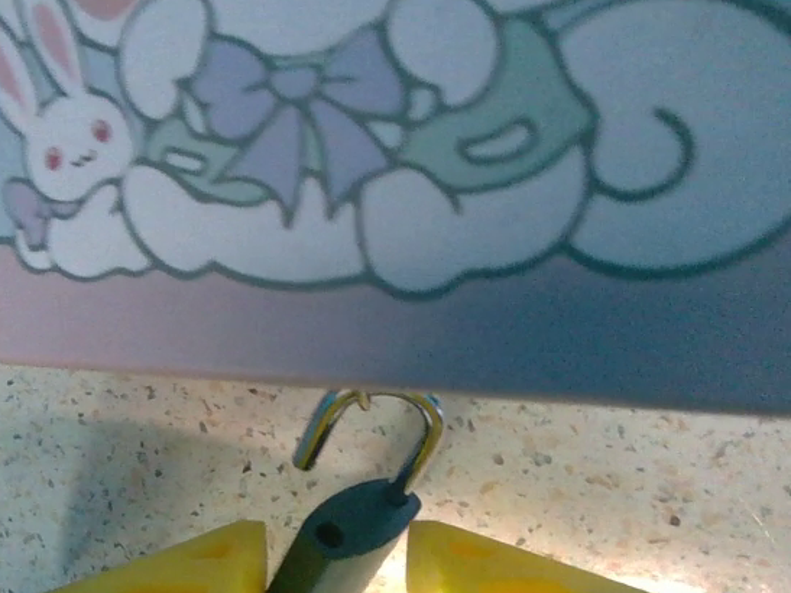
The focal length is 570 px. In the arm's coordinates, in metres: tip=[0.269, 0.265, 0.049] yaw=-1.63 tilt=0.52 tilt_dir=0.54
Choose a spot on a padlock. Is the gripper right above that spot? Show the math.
Padlock: pixel (336, 559)
Where the gripper would land: (338, 550)
Error right in the picture ≈ 0.004 m
Error up in the picture ≈ 0.004 m
Picture right, in the arm's axes = (cos(yaw), sin(yaw)) = (cos(-1.63), sin(-1.63)) = (-0.059, -0.998)
Picture up, in the arm's axes = (-sin(yaw), cos(yaw)) = (0.998, -0.059)
Move = error right · picture right + error up · picture up = 0.004 · (-0.059, -0.998) + 0.004 · (0.998, -0.059) = (0.004, -0.004) m
Target = tip + move = (0.269, 0.265) + (0.004, -0.004) = (0.273, 0.261) m
Length of the move = √(0.004² + (-0.004)²) = 0.006 m
Lined up (within 0.02 m)? 0.006 < 0.02, so yes
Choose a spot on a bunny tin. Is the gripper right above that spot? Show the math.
Bunny tin: pixel (300, 175)
Where the gripper would land: (338, 550)
Error right in the picture ≈ 0.009 m (as if seen from straight overhead; perspective puts the point's pixel left of the landing spot)
Error up in the picture ≈ 0.051 m
Picture right, in the arm's axes = (cos(yaw), sin(yaw)) = (cos(-1.63), sin(-1.63)) = (-0.059, -0.998)
Picture up, in the arm's axes = (-sin(yaw), cos(yaw)) = (0.998, -0.059)
Move = error right · picture right + error up · picture up = 0.009 · (-0.059, -0.998) + 0.051 · (0.998, -0.059) = (0.050, -0.012) m
Target = tip + move = (0.269, 0.265) + (0.050, -0.012) = (0.319, 0.253) m
Length of the move = √(0.050² + (-0.012)²) = 0.051 m
Lined up (within 0.02 m)? 0.051 ≥ 0.02, so no
